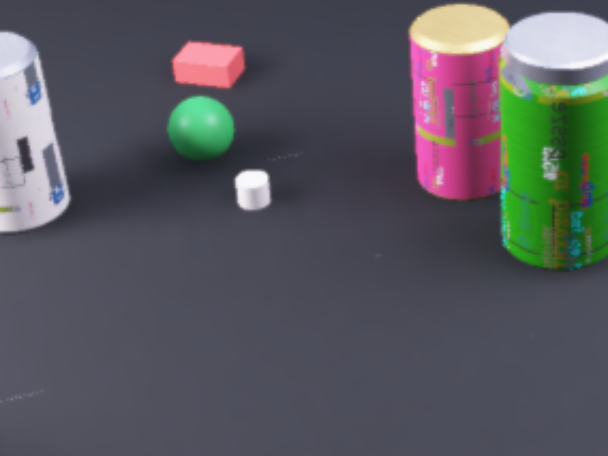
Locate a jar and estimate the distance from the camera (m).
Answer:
(561, 140), 0.890 m

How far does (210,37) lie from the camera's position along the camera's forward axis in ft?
4.139

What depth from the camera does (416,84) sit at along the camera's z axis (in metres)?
0.998

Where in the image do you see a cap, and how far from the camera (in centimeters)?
(253, 189), 103.4 centimeters

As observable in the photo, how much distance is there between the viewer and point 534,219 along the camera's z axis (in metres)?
0.930

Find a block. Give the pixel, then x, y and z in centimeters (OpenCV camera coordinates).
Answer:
[208, 65], at (-7.2, -12.6, 118.3)

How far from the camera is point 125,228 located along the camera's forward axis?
103.9 centimetres

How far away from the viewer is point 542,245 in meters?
0.938

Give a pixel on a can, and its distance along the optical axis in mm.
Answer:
[459,99], 979 mm

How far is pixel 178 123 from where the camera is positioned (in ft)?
3.530
